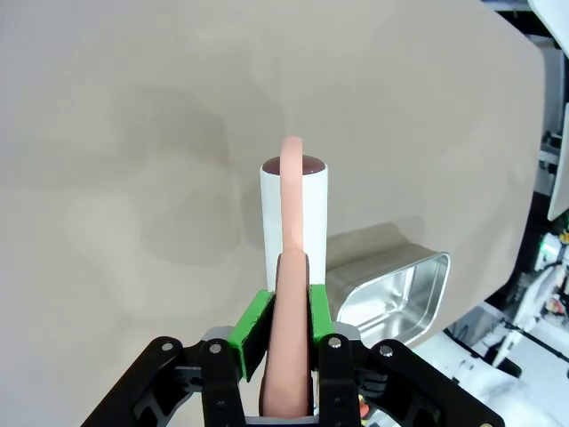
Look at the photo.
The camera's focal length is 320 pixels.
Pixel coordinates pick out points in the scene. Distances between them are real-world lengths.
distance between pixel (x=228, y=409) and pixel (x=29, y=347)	249 mm
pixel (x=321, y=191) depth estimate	195 mm
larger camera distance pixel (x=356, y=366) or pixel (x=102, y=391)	Pixel (x=102, y=391)
